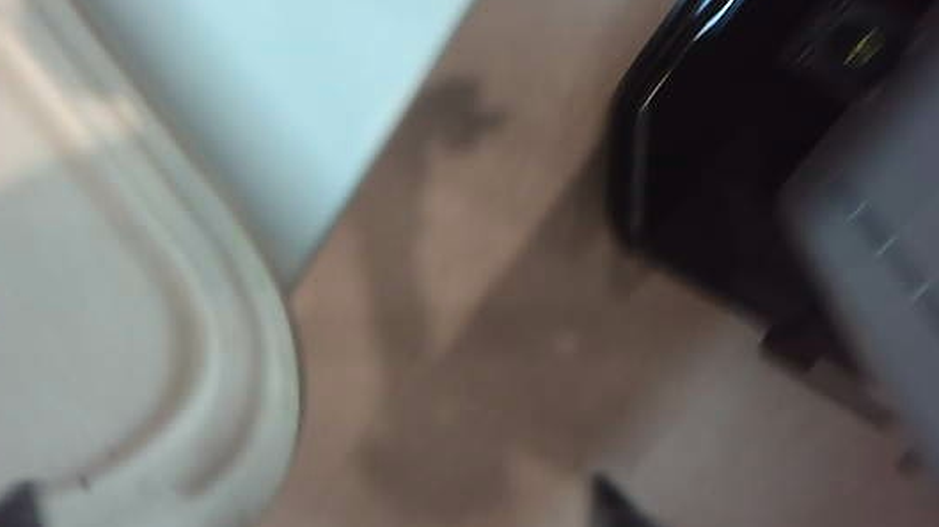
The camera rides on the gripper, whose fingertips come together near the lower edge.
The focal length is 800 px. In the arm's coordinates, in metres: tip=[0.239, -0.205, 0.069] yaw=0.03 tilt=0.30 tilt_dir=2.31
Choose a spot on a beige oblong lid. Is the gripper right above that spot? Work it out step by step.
Beige oblong lid: pixel (45, 306)
Where the gripper would land: (397, 315)
Gap right in the image ≈ -0.062 m
Gap up in the image ≈ 0.000 m
Image right, in the arm's axes = (cos(yaw), sin(yaw)) = (cos(0.03), sin(0.03)) = (1.000, 0.030)
Image up, in the arm's axes = (-sin(yaw), cos(yaw)) = (-0.030, 1.000)
Move = gap right · image right + gap up · image up = -0.062 · (1.000, 0.030) + 0.000 · (-0.030, 1.000) = (-0.062, -0.002) m
New position = tip + move = (0.239, -0.205) + (-0.062, -0.002) = (0.177, -0.207) m
Length of the move = √((-0.062)² + (-0.002)²) = 0.062 m
Lined up (within 0.02 m)? 0.062 ≥ 0.02, so no
